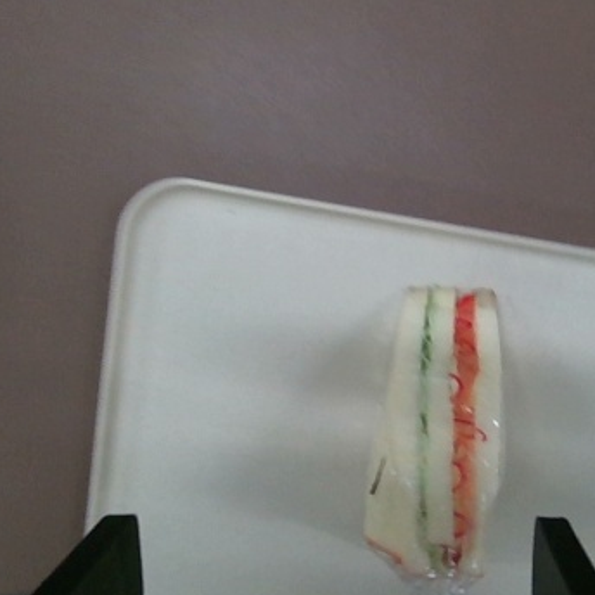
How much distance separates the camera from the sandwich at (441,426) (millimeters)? 326
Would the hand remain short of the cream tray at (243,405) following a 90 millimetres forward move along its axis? Yep.
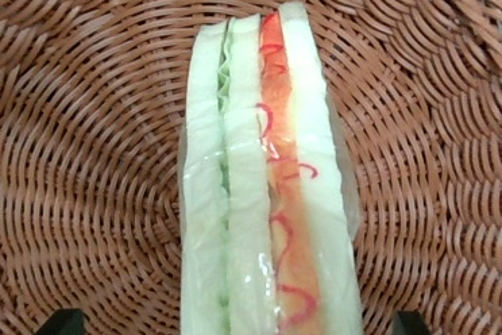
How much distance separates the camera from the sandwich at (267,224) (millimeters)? 147
